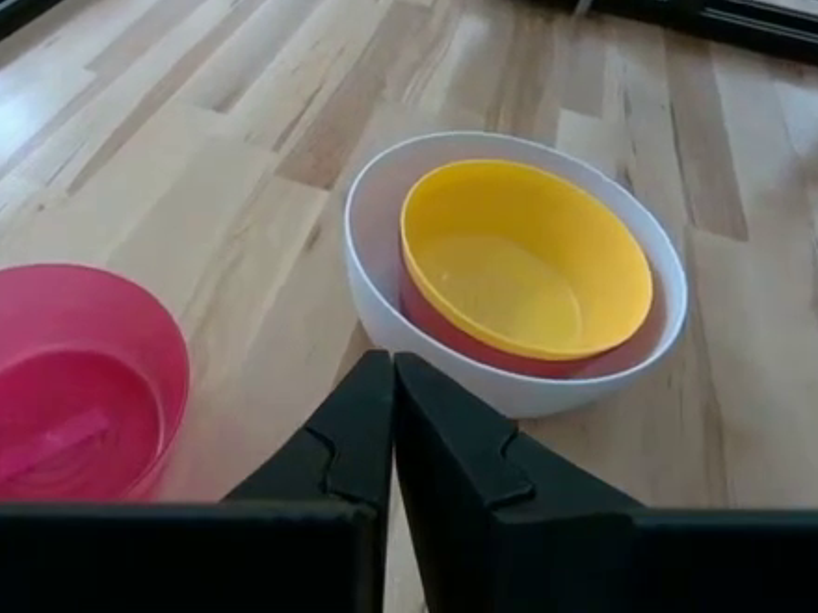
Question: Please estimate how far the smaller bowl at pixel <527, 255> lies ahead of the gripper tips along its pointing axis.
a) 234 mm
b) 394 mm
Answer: a)

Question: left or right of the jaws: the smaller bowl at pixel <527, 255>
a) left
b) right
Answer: b)

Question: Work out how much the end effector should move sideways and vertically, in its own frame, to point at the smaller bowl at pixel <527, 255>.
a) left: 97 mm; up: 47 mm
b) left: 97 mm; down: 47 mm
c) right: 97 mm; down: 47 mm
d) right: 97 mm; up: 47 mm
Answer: c)

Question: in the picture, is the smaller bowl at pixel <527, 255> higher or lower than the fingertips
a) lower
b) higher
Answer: b)

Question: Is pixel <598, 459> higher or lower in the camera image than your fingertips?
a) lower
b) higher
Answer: a)

